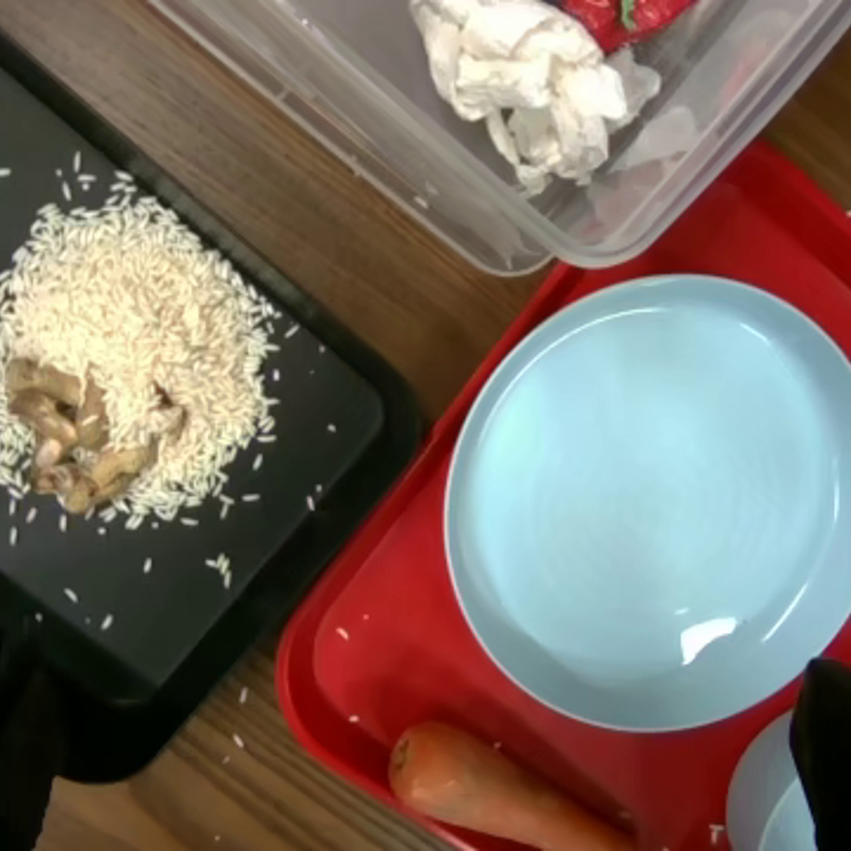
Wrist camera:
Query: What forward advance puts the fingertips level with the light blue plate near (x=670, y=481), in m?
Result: About 0.209 m.
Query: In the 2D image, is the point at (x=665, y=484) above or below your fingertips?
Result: Above.
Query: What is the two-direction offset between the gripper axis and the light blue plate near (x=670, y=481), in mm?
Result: Right 103 mm / down 90 mm.
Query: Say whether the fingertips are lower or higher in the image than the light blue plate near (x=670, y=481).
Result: Lower.
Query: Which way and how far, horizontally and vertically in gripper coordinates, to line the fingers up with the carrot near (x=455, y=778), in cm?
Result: Right 1.2 cm / down 17.8 cm.
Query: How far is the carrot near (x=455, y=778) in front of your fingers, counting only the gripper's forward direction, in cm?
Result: About 13.4 cm.
